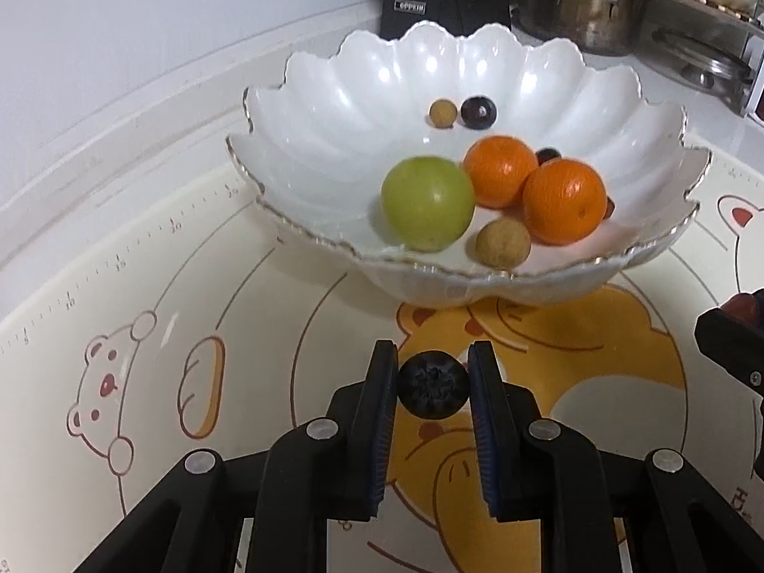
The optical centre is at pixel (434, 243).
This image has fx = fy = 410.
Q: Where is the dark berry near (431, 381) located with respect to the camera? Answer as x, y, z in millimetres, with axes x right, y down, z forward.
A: (0, 37, 112)
